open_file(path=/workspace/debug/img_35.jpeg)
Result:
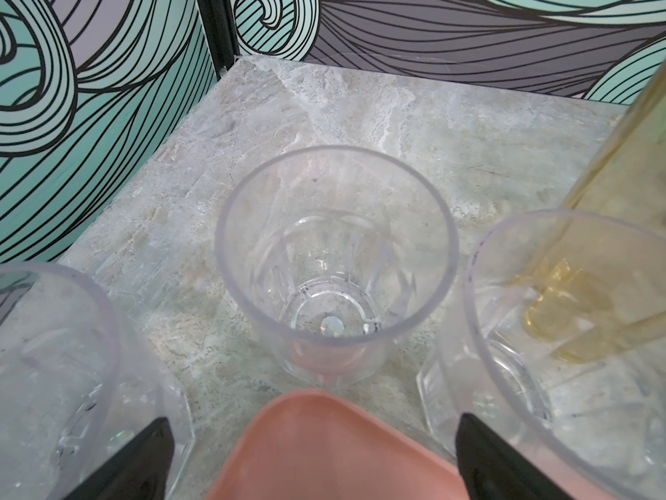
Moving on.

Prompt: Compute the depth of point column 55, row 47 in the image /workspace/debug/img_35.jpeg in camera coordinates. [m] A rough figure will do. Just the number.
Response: 0.22

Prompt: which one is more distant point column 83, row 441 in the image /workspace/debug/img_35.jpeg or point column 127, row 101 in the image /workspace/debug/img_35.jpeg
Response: point column 127, row 101 in the image /workspace/debug/img_35.jpeg

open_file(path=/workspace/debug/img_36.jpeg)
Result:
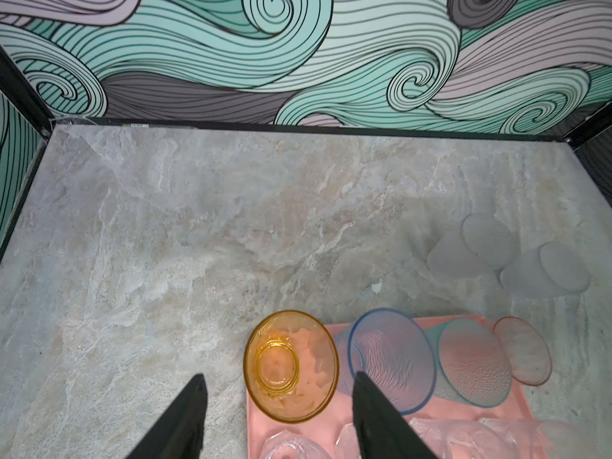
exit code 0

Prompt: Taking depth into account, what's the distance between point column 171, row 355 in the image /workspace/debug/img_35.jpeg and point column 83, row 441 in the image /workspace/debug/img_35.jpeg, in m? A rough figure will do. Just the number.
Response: 0.05

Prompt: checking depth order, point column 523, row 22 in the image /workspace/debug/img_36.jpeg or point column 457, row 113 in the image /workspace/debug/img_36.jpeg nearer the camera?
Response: point column 523, row 22 in the image /workspace/debug/img_36.jpeg

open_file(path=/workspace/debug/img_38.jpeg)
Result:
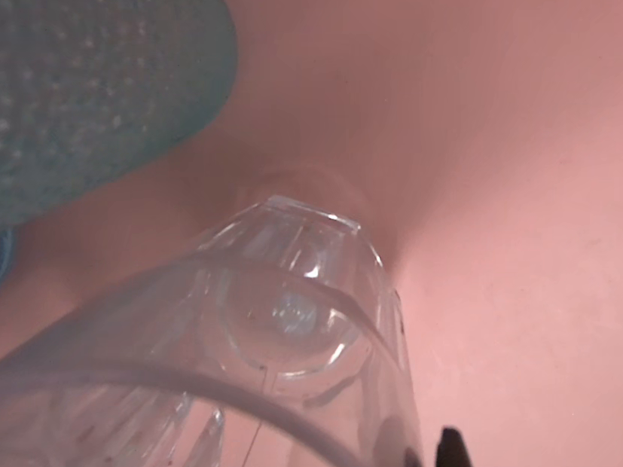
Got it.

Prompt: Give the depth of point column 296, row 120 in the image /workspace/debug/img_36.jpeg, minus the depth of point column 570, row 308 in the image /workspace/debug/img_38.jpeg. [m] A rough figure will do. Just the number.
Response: 0.41

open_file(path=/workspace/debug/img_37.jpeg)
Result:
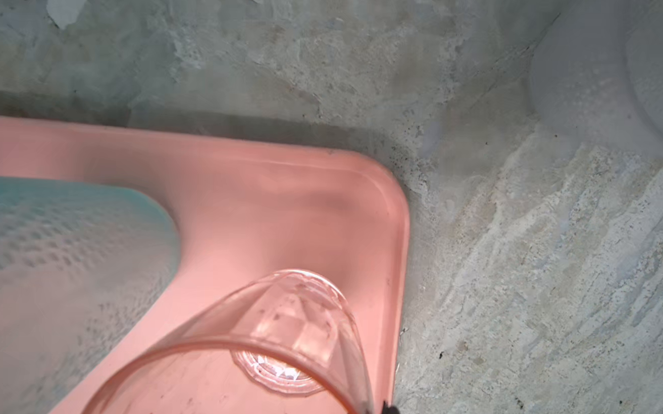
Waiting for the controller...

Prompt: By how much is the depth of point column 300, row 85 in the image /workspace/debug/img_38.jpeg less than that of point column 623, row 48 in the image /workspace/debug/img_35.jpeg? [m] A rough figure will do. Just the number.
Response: 0.16

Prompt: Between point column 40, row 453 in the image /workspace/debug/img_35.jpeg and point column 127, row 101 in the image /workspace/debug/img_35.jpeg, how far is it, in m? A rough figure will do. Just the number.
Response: 0.29

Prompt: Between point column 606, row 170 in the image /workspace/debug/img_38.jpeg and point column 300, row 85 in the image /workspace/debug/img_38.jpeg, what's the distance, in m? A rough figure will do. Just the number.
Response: 0.10

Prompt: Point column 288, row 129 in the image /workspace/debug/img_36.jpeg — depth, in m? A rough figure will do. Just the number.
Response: 0.55

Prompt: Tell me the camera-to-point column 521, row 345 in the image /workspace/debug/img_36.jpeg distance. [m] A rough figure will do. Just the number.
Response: 0.38

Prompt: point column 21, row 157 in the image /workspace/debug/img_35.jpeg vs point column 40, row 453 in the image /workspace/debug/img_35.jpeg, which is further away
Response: point column 21, row 157 in the image /workspace/debug/img_35.jpeg

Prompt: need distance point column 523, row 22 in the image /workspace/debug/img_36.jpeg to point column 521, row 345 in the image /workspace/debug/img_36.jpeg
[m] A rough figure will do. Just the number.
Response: 0.50

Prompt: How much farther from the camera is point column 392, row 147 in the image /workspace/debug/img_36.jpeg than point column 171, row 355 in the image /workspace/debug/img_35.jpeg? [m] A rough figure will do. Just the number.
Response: 0.41

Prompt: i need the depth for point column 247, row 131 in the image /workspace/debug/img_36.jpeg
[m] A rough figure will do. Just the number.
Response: 0.52

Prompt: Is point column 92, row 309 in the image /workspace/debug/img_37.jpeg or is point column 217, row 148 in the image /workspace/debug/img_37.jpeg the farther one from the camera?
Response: point column 217, row 148 in the image /workspace/debug/img_37.jpeg

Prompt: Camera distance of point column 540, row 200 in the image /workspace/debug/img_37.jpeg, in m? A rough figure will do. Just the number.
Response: 0.18

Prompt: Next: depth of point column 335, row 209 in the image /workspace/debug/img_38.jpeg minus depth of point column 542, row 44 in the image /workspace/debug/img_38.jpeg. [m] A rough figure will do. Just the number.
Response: 0.03

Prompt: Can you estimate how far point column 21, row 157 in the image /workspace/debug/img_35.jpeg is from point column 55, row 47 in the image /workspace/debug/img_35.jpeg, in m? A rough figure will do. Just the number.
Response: 0.09

